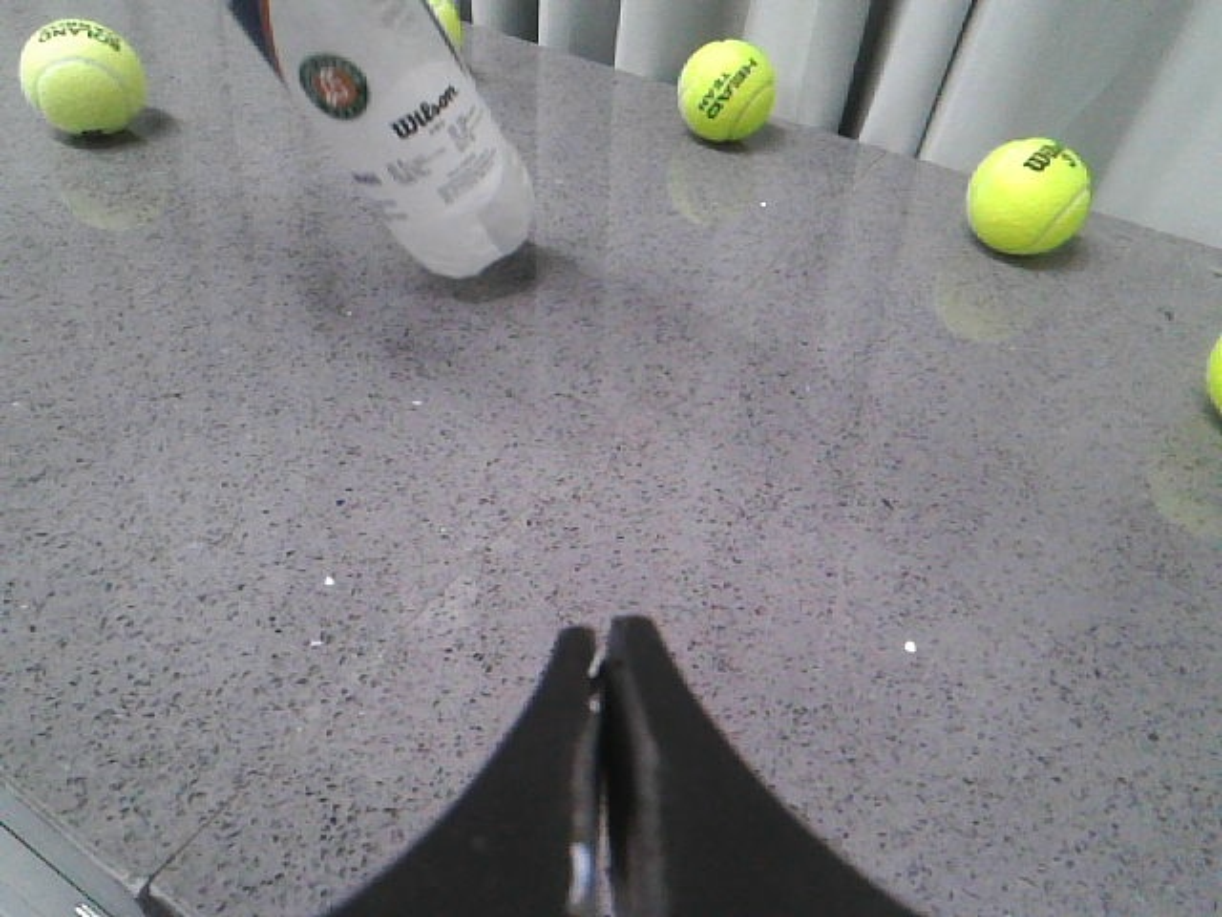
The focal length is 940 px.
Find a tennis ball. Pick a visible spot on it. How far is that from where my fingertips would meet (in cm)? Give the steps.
Where the fingertips would meet: at (629, 694), depth ~ 11.7 cm
Tennis ball: at (83, 75), depth ~ 56.1 cm
Forward = object depth - fingertip depth = 56.1 - 11.7 = 44.4 cm
Right of the fingertips ~ -31.2 cm
Down from the fingertips ~ -24.5 cm
Distance = sqrt(forward**2 + right**2 + down**2) = sqrt(44.4**2 + (-31.2)**2 + (-24.5)**2) = 59.5 cm
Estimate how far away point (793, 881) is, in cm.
6.3
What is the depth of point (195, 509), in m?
0.37
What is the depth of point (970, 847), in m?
0.29
